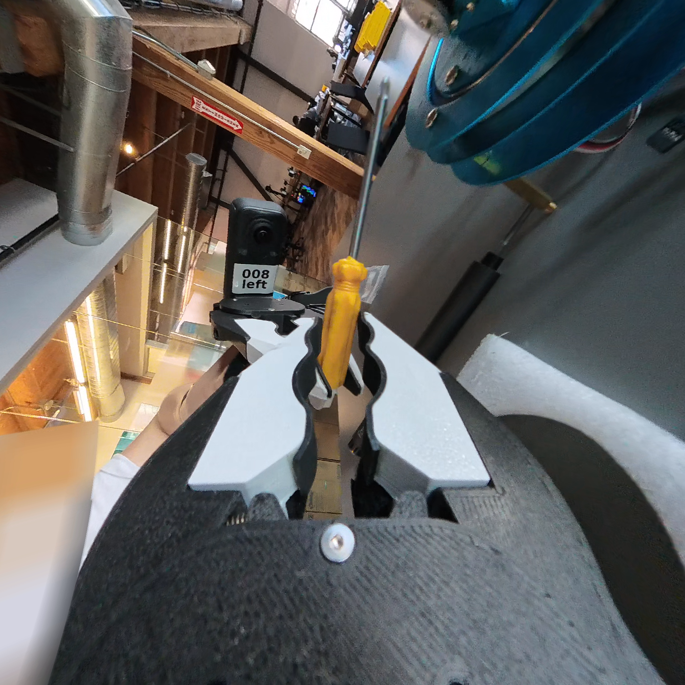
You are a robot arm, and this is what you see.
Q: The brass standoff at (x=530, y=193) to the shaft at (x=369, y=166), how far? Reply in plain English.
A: Best guess: 7.4 centimeters.
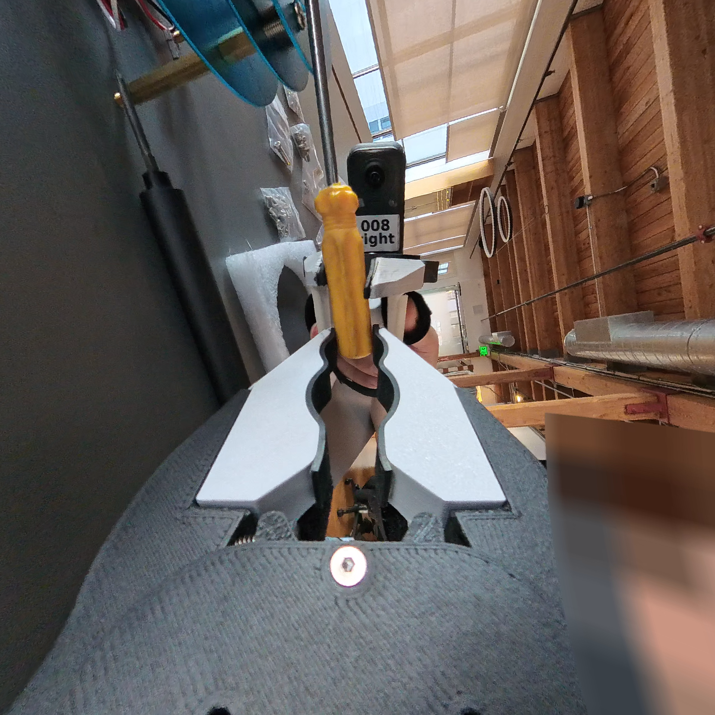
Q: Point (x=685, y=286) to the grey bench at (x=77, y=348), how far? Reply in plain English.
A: Best guess: 347.0 centimeters.
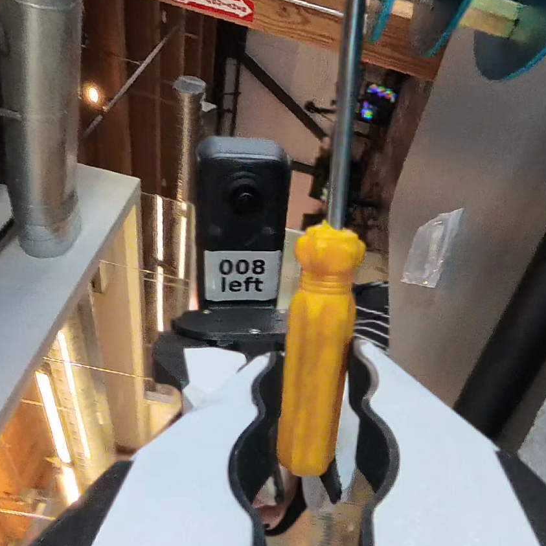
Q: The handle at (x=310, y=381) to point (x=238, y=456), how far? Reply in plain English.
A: Best guess: 4.4 centimeters.
